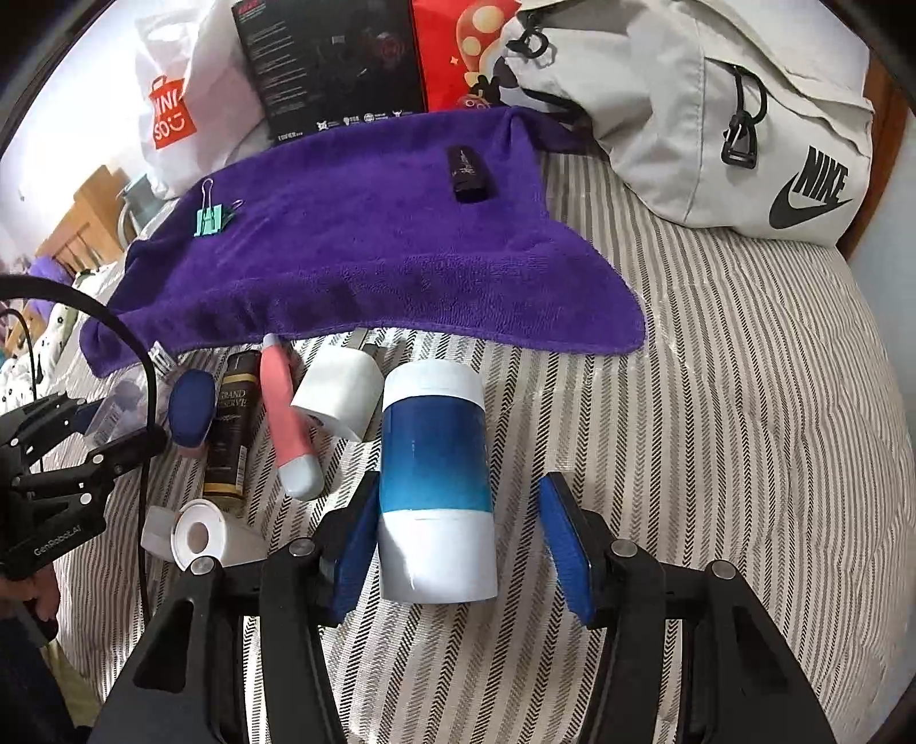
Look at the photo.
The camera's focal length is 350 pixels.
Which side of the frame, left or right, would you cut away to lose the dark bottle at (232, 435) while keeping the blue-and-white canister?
Left
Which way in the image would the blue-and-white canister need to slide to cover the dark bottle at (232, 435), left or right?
Left
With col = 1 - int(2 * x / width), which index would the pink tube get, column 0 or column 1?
Column 1
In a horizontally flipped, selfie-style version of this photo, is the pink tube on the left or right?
Right
